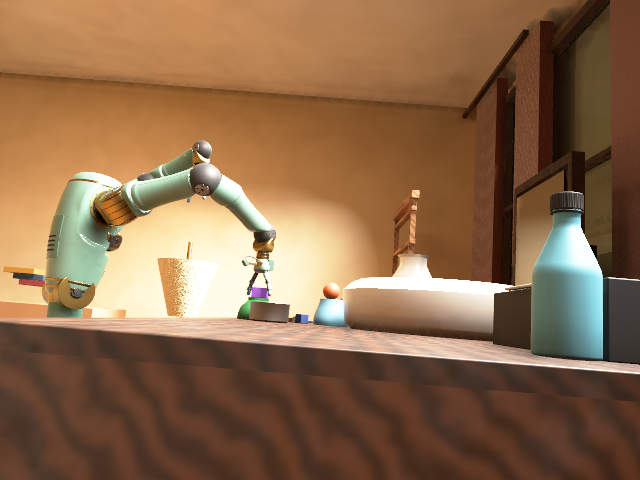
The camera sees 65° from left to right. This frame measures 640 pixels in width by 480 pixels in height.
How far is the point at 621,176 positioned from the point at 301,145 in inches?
110.72

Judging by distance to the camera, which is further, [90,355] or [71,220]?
[71,220]

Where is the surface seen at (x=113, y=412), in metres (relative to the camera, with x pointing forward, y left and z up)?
(0.385, 0.157, -0.131)

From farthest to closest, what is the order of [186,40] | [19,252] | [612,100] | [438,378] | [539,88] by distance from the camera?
1. [19,252]
2. [186,40]
3. [539,88]
4. [612,100]
5. [438,378]

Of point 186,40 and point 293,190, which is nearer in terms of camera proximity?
point 186,40

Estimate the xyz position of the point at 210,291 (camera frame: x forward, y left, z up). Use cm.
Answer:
(420.7, 90.9, -42.7)

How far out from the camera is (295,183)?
434.8 centimetres

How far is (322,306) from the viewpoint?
153.1 cm

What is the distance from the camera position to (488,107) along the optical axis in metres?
3.835

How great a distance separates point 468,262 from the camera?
167.33 inches

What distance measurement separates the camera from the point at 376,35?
3.442 metres

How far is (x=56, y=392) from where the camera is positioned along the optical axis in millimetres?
387

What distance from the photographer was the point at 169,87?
4.477m

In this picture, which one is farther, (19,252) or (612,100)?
(19,252)

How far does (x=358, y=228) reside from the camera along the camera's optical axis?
4.291 m

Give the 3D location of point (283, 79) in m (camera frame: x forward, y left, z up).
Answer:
(4.196, 0.302, 1.329)

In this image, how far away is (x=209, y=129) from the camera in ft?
14.498

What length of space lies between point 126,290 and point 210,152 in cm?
283.5

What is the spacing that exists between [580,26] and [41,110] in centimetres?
420.3

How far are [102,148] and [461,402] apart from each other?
456.4 cm

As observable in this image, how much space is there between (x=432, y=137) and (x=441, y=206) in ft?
2.023

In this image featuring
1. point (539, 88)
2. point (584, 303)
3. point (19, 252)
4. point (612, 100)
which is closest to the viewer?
point (584, 303)

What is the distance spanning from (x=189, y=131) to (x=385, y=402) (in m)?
4.334
